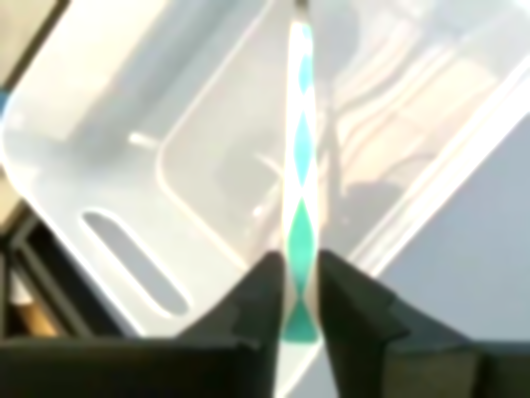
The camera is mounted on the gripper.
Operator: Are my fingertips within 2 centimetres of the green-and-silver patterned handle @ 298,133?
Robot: no
